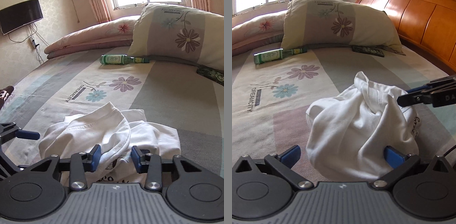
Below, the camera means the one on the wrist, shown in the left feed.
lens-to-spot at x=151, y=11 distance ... 46cm.
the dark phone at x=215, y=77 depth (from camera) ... 34cm.
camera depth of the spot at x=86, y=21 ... 220cm.
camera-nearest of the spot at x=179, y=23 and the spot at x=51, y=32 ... The spot at x=179, y=23.
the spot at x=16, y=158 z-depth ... 30cm.
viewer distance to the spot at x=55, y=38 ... 183cm.
